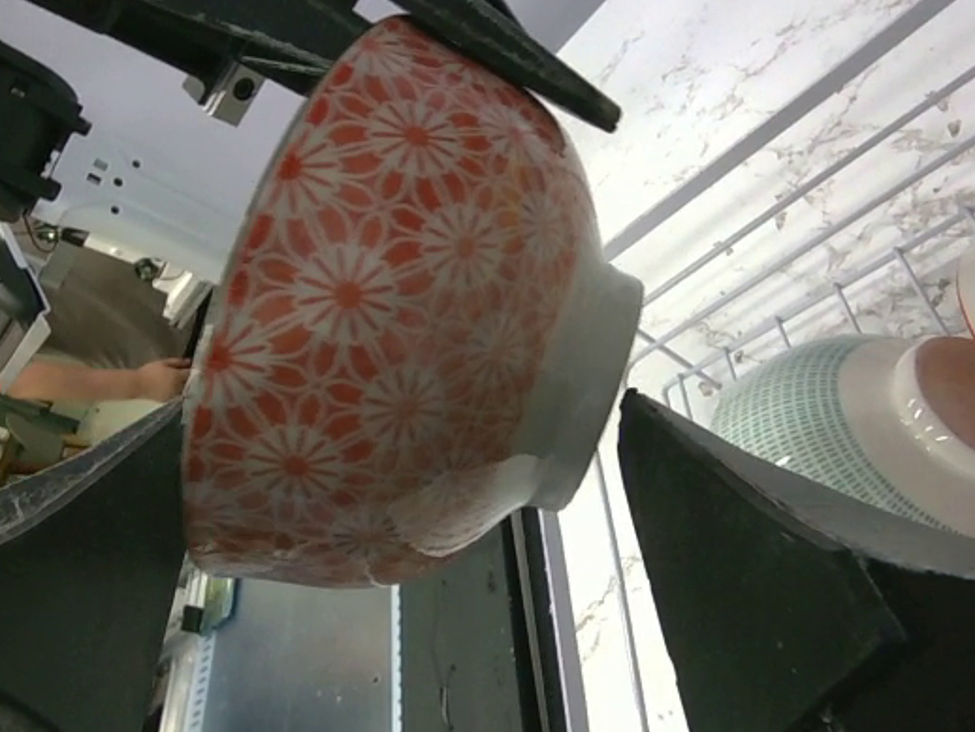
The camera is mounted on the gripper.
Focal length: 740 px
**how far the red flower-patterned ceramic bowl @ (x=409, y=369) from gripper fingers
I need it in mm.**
49 mm.

